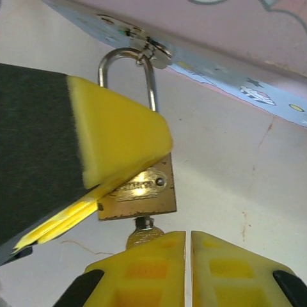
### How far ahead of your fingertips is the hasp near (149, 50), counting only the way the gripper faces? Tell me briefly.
The approach depth from the fingertips to the hasp near (149, 50) is about 0.045 meters.

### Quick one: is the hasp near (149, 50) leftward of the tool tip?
Yes.

